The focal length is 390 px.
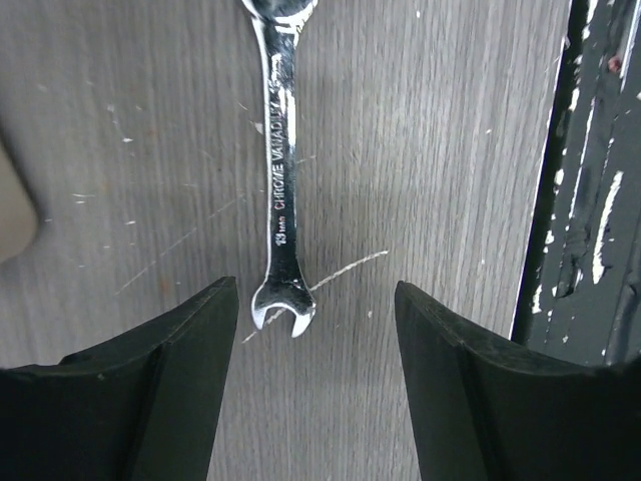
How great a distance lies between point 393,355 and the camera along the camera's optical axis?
7.37 inches

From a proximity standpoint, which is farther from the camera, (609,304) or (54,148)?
(609,304)

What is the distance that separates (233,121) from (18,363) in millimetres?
156

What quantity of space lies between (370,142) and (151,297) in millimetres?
118

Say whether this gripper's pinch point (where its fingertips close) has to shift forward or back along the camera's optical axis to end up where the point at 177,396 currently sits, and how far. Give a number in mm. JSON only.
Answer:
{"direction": "back", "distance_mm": 61}

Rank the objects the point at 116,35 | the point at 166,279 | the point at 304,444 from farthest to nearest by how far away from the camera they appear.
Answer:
the point at 304,444
the point at 166,279
the point at 116,35

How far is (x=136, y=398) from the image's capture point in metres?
0.068

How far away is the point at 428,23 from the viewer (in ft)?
0.487

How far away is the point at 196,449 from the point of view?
0.335 ft

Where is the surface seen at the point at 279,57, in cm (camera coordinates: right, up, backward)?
(-1.6, 7.1, -15.1)

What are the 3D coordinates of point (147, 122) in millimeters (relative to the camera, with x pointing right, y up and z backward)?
(-70, 48, -157)

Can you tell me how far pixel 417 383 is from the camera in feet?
0.380

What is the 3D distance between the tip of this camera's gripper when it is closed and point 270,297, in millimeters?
32

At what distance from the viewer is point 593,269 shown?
6.90 inches

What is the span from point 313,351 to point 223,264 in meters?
0.059

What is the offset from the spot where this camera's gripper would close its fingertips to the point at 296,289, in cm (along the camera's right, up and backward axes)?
(-0.8, -0.4, -2.3)

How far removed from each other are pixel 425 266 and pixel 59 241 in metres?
0.161

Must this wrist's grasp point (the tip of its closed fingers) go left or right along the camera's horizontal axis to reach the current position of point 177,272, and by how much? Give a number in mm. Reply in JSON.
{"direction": "left", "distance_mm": 61}

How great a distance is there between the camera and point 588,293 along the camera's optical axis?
17.8 centimetres

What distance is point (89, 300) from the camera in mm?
178

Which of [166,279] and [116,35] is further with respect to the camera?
[166,279]

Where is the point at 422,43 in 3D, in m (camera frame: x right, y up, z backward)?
(0.039, 0.076, -0.150)

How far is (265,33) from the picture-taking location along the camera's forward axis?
14.8 centimetres

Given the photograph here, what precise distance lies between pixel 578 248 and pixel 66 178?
0.223 metres

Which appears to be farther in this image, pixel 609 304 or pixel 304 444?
pixel 304 444

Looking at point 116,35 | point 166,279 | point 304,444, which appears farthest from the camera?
point 304,444

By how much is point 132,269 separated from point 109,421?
4.95 inches
